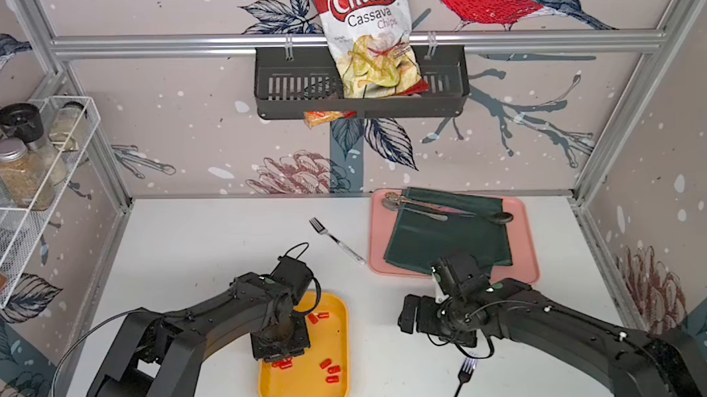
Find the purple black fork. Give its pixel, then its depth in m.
(468, 367), 0.928 m
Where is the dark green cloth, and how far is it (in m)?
(418, 240), 1.149 m
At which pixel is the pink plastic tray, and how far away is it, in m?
(522, 270), 1.079 m
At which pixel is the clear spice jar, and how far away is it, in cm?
(68, 120), 87.7 cm
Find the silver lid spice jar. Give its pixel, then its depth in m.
(19, 168), 0.722 m
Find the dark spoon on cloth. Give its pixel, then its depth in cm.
(396, 200), 120.9 cm
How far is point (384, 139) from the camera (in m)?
1.178
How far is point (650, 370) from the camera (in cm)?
46.3
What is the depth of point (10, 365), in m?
0.861
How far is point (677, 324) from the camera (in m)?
0.952
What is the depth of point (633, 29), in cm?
95.0
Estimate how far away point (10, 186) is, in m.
0.739
